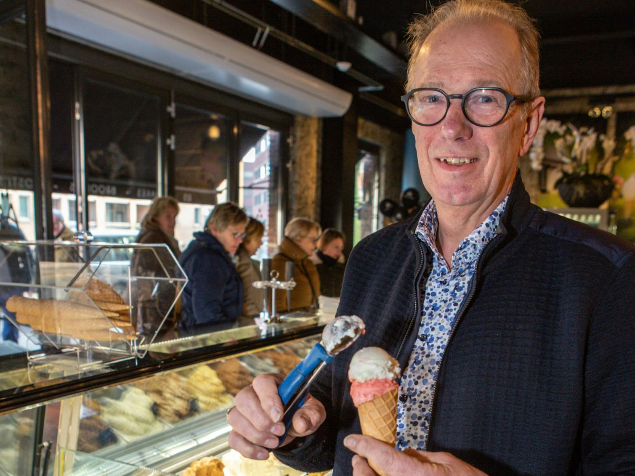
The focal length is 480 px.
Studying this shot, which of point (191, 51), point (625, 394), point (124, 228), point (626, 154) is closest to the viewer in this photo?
point (625, 394)

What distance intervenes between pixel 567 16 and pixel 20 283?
23.5 feet

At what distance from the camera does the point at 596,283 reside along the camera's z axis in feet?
3.15

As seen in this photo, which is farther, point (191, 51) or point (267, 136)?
point (267, 136)

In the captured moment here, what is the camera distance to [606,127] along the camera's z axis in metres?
8.49

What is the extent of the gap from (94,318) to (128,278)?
0.28m

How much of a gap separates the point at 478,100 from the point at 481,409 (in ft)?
2.26

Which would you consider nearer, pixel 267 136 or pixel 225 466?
pixel 225 466

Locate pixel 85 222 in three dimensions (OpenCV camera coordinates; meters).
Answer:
(-2.35, -0.16, 4.87)

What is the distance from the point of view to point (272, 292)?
275 centimetres

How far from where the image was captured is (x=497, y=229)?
110cm

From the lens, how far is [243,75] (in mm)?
5198

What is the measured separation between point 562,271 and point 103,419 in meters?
1.71

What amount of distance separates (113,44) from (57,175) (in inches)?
57.5

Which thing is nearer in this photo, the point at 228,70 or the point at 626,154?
the point at 228,70

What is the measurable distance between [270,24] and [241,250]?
3.48 m

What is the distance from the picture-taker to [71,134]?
15.9 feet

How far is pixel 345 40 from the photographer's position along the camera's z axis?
5.40 meters

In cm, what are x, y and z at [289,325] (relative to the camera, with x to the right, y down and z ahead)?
(-15, 47, 258)

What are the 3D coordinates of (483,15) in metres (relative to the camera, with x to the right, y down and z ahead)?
(0.39, -0.53, 1.14)

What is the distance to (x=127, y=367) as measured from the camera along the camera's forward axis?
5.31ft

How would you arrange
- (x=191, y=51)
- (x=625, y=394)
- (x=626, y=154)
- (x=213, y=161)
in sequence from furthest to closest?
(x=626, y=154) > (x=213, y=161) > (x=191, y=51) > (x=625, y=394)

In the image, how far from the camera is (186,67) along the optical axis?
4938 millimetres
